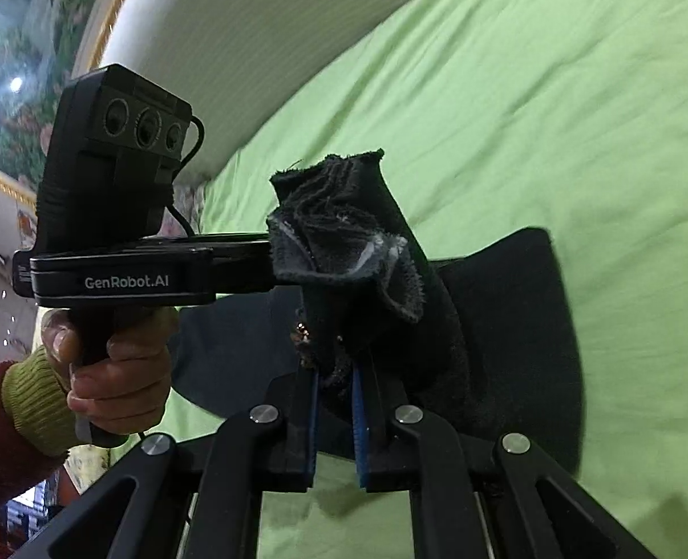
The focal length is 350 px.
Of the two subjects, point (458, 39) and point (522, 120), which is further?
point (458, 39)

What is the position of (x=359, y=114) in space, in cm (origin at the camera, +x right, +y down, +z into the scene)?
(1.9, -19.1, 37.7)

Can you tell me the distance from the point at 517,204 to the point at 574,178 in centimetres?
4.0

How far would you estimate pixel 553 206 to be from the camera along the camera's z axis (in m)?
0.170

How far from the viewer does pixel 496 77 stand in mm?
229

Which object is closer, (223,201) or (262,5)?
(262,5)

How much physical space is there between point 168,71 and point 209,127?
0.153 m

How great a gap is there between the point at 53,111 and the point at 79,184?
1153mm

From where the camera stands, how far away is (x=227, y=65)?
0.511m

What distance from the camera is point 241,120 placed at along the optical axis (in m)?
0.616

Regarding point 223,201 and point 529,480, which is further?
point 223,201

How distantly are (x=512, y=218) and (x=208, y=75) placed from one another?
1.921ft

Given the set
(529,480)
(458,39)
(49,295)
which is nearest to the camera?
(529,480)

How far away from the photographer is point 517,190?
0.627ft

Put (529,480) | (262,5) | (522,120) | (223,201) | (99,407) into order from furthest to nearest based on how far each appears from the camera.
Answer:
(223,201) → (262,5) → (522,120) → (99,407) → (529,480)

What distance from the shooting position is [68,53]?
1.964 feet

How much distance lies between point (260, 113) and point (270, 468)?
0.661 metres

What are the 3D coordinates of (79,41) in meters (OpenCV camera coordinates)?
(-0.717, -0.631, 0.576)

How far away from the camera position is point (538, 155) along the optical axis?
0.184 metres

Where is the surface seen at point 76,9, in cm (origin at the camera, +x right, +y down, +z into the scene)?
(-69.7, -68.7, 49.7)

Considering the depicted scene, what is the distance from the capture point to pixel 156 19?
412 mm

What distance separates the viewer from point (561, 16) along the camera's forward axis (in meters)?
0.184

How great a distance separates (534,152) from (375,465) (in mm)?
201
